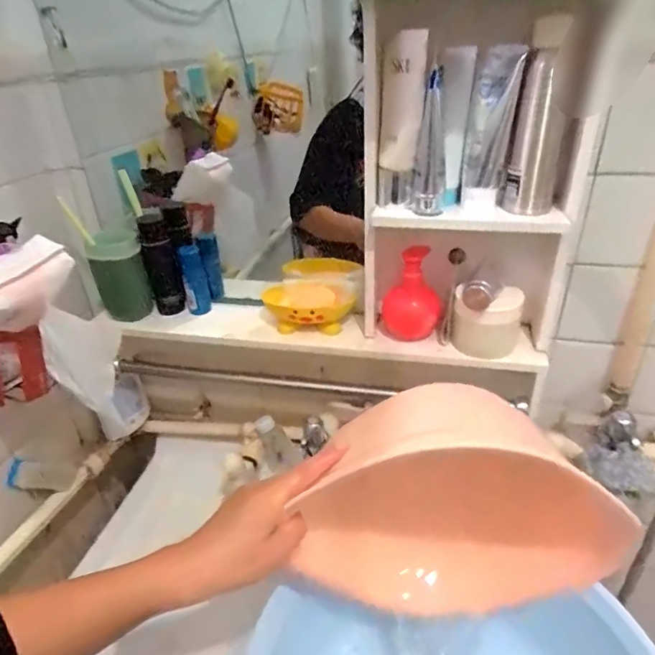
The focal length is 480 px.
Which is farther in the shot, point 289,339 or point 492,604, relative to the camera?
point 289,339

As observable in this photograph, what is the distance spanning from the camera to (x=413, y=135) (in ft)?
1.599

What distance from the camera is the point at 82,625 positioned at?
337 millimetres

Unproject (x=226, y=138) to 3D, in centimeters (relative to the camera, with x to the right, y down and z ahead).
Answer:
(-27.2, -51.0, 130.6)

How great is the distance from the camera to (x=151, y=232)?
664 millimetres

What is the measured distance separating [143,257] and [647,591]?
3.320 ft

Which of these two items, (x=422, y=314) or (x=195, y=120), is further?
(x=195, y=120)

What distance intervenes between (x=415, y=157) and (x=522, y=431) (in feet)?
0.949

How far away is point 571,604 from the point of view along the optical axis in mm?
563

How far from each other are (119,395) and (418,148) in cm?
61.7

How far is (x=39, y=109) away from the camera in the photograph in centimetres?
68.3

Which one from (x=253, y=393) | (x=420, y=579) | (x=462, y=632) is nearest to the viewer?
(x=420, y=579)

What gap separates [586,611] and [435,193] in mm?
504

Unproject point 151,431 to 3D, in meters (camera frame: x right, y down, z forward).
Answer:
(-0.313, 0.186, 0.864)

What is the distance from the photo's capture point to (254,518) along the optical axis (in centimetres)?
37.5

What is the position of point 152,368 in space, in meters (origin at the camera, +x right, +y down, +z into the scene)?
(-0.266, 0.062, 0.737)

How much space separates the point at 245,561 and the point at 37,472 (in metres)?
0.464

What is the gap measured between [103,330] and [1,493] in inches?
12.23

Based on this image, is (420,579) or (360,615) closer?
(420,579)

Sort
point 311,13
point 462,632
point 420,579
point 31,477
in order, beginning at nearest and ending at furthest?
1. point 420,579
2. point 462,632
3. point 31,477
4. point 311,13

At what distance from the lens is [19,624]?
1.057 feet

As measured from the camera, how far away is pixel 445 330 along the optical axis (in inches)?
24.48

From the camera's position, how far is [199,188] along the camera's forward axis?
90.6cm
